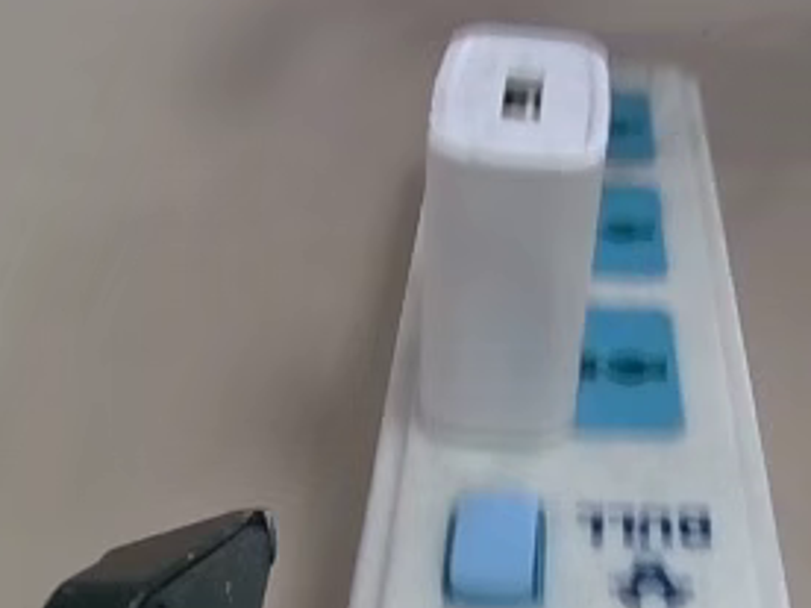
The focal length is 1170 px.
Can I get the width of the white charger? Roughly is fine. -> Approx. 22 mm
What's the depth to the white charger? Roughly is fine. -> Approx. 140 mm
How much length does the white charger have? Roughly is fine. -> Approx. 55 mm
